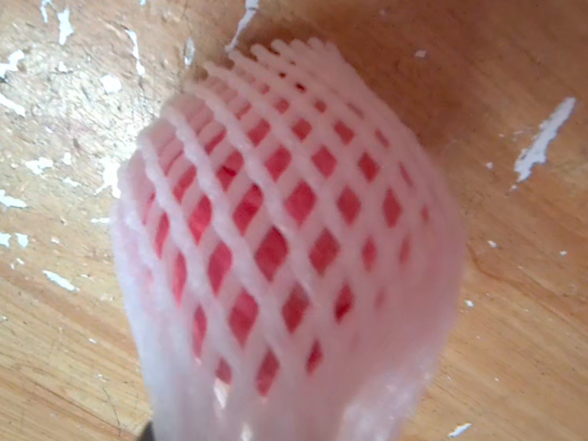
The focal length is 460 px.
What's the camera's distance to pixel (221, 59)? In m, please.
Approx. 0.143 meters

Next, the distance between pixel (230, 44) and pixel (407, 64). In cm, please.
Approx. 5.5 centimeters

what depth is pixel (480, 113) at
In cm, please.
Approx. 15.5 centimeters

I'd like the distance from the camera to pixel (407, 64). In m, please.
Approx. 0.146 meters

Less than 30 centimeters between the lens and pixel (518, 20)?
Yes

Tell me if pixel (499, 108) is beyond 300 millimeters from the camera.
No

